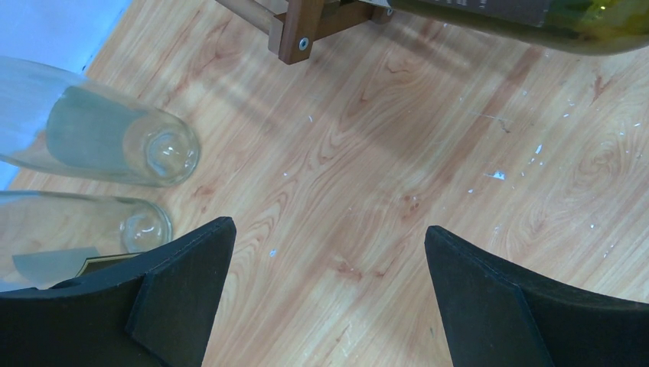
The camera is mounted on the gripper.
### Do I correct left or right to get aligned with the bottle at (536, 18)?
Right.

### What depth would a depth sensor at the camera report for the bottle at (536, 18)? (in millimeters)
Approximately 139 millimetres.

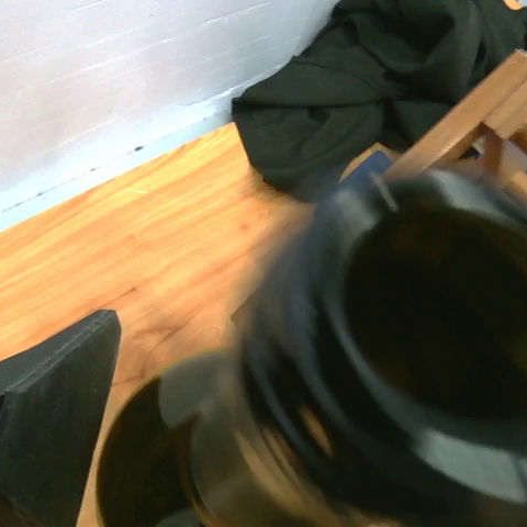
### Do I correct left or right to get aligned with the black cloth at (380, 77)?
Right.

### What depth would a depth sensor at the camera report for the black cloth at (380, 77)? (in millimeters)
Approximately 415 millimetres.

